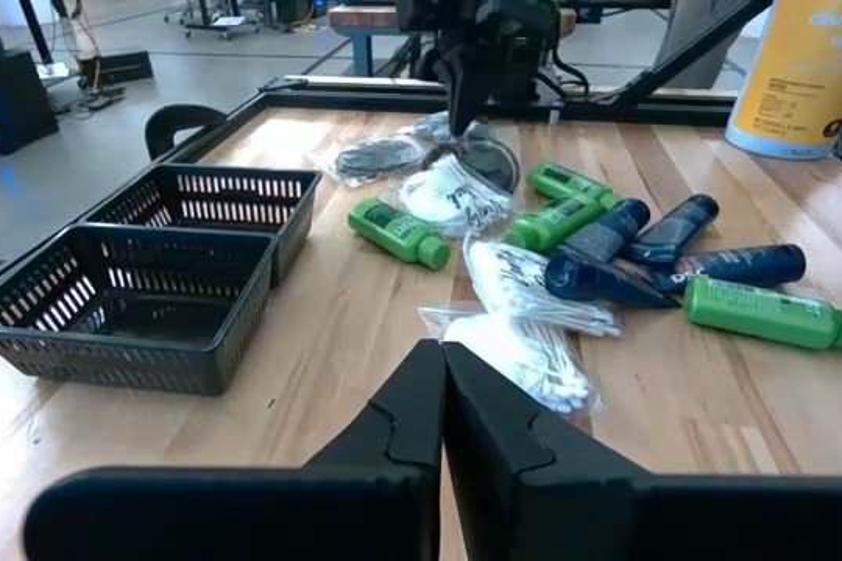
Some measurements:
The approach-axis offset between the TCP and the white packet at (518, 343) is 17.8 centimeters.
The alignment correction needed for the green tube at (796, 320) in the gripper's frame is 24.8 centimeters to the right and 7.6 centimeters down.
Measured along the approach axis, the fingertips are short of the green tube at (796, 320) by 19.7 centimeters.
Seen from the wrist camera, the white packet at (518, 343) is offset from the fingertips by 6.6 centimeters to the right.
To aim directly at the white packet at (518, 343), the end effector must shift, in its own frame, down.
